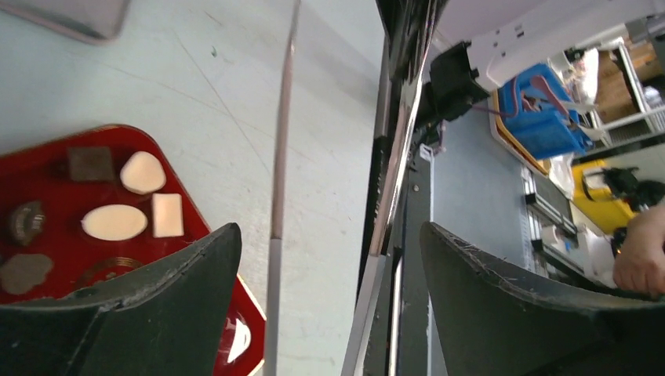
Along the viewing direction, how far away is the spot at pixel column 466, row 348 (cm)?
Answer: 9.8
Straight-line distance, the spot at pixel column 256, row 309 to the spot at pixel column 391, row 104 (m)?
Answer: 0.409
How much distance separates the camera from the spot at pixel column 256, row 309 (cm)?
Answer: 30.8
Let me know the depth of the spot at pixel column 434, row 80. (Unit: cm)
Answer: 49.5
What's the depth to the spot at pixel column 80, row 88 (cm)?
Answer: 28.3
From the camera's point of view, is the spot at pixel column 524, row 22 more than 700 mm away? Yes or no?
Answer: no
